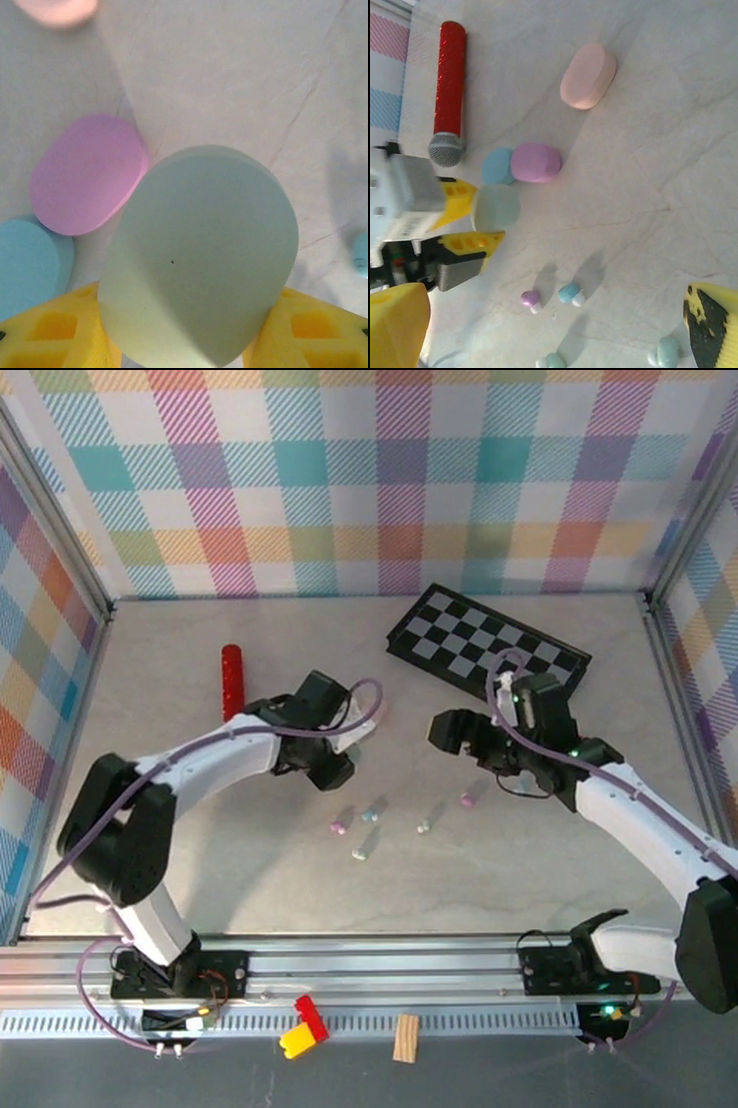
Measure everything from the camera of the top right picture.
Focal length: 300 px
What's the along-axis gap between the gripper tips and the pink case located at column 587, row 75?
About 21.7 centimetres.
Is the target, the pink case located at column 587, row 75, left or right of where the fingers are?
Right.
